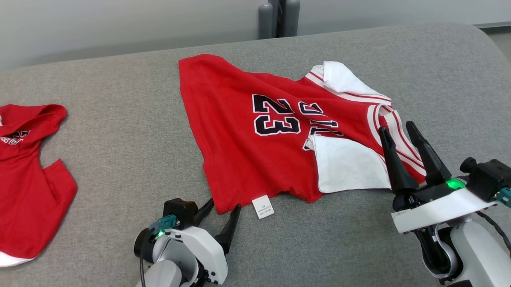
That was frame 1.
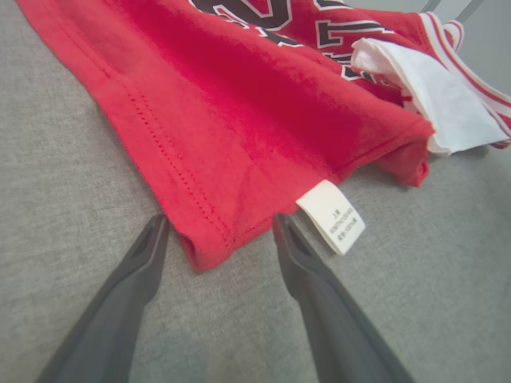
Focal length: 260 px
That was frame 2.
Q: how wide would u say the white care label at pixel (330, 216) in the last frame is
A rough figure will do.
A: 30 mm.
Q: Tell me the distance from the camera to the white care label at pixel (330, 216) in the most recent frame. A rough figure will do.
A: 119 mm.
